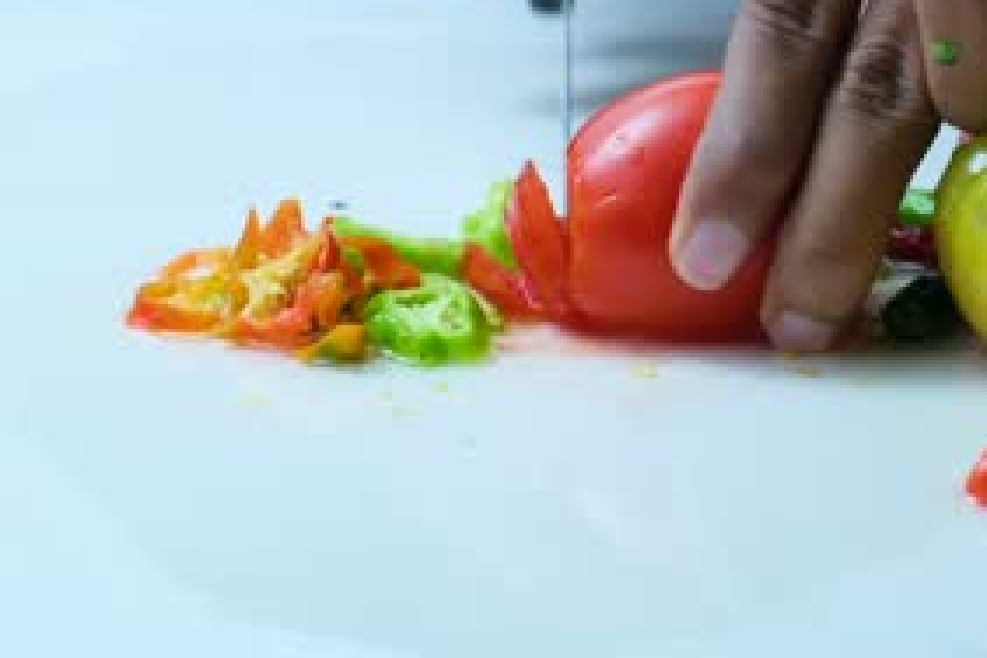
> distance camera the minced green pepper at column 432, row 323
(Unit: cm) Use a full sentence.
From where the picture was taken, the minced green pepper at column 432, row 323 is about 72 cm away.
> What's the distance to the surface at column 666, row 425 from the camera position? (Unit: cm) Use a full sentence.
From the viewpoint of this photo, the surface at column 666, row 425 is 69 cm away.
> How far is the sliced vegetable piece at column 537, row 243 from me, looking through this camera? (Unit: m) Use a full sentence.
Looking through the camera, the sliced vegetable piece at column 537, row 243 is about 0.73 m away.
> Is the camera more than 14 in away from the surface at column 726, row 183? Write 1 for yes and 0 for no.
1
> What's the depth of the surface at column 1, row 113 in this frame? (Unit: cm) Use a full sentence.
The z-distance from the camera to the surface at column 1, row 113 is 87 cm.
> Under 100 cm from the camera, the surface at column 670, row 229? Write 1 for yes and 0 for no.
1
